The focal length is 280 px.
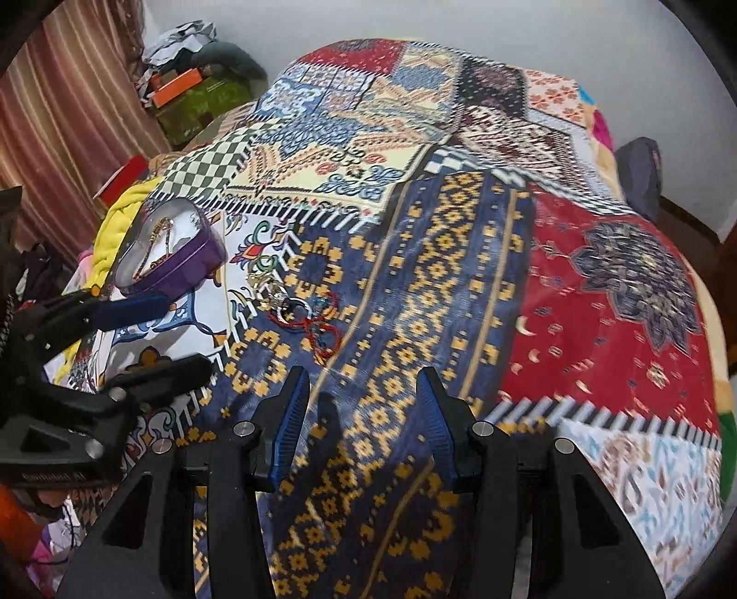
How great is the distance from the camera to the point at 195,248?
0.176m

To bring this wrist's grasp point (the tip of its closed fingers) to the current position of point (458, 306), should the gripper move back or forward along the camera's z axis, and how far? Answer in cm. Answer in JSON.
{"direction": "forward", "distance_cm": 2.4}

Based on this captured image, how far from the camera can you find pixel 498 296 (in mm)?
148

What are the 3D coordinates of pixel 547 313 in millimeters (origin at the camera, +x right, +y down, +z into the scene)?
(101, 5, 128)

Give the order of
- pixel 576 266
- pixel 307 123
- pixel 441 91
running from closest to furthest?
1. pixel 576 266
2. pixel 307 123
3. pixel 441 91

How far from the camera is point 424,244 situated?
16.3 centimetres

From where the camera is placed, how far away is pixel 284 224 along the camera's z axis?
7.82 inches

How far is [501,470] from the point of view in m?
0.058

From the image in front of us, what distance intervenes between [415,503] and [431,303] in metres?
0.105

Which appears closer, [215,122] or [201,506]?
[201,506]

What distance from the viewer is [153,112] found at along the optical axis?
40.65 inches

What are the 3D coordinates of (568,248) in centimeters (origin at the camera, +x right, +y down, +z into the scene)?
(13.2, -3.6, 14.2)

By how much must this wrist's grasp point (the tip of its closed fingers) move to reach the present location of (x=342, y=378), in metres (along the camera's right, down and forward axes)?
(-0.010, 0.002, 0.016)

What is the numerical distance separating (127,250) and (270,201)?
0.139 meters

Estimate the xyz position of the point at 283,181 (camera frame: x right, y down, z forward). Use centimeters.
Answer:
(-6.0, -9.8, 20.7)

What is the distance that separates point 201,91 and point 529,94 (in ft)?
4.970

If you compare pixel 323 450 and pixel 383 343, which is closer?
pixel 323 450

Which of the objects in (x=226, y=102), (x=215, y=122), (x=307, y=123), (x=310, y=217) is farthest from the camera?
(x=226, y=102)

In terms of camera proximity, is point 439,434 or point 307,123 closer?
point 439,434

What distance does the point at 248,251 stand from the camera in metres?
0.203

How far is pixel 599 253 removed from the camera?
0.423 ft

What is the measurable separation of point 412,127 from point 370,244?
20.8cm

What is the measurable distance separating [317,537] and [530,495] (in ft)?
0.325

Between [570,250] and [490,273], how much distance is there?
0.060 meters

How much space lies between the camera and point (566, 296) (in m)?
0.128

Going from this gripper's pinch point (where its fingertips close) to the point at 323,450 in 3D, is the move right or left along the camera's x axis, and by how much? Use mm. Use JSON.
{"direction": "left", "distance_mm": 19}

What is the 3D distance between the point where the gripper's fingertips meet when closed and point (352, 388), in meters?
0.015
